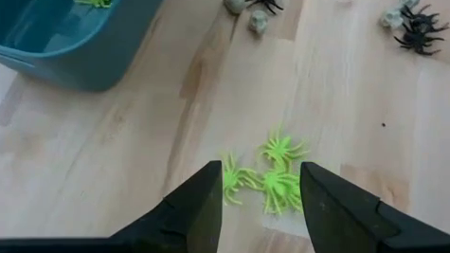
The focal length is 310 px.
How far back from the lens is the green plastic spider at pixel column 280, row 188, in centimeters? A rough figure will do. 18 cm
